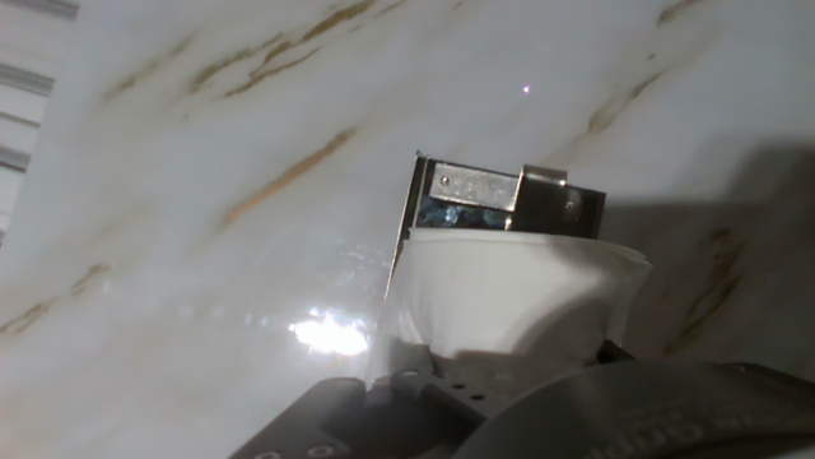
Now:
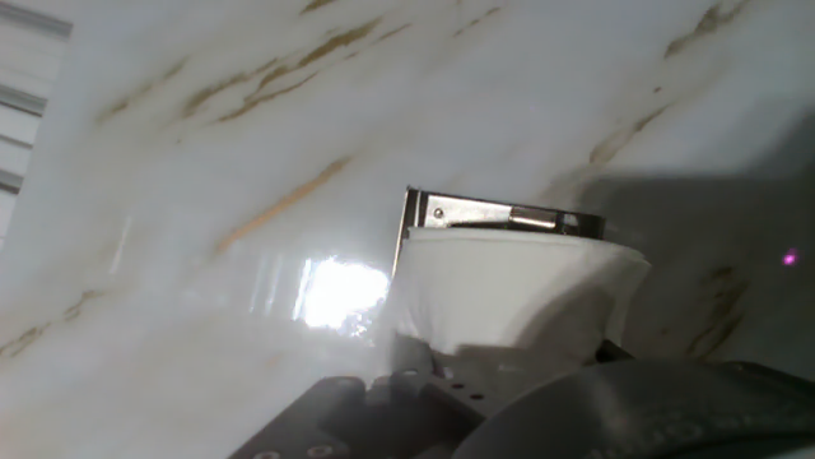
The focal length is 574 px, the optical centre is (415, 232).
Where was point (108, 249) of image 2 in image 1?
[115, 224]
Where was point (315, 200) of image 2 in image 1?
[320, 172]
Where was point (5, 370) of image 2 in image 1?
[10, 348]
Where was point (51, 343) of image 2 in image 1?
[57, 319]
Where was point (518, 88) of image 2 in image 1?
[518, 59]
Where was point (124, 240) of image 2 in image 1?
[130, 215]
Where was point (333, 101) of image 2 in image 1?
[336, 75]
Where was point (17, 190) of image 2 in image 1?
[23, 170]
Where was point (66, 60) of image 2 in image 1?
[72, 40]
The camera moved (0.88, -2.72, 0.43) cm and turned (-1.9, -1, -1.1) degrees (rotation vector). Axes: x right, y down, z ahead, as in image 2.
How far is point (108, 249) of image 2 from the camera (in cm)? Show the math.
In image 1: (115, 224)
Lens distortion: small
Without the rotation = (115, 224) rotated by (1.9, 1, 1.1) degrees = (128, 199)
Parallax in y = 199 - 249 = -50 px
Pixels from centre = 199 - 232 = -33 px
Depth = (focal length × move down - pixels from centre × move ahead) / parallax = (574 × (-2.72) - (-33) × 0.43) / (-50) = (-1561.28 - (-14.19)) / (-50) = -1547.09 / (-50) = 30.9 cm
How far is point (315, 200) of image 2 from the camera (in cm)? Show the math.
In image 1: (320, 172)
Lens distortion: small
Without the rotation = (320, 172) rotated by (1.9, 1, 1.1) degrees = (331, 151)
Parallax in y = 151 - 200 = -49 px
Pixels from centre = 151 - 232 = -81 px
Depth = (focal length × move down - pixels from centre × move ahead) / parallax = (574 × (-2.72) - (-81) × 0.43) / (-49) = (-1561.28 - (-34.83)) / (-49) = -1526.45 / (-49) = 31.2 cm
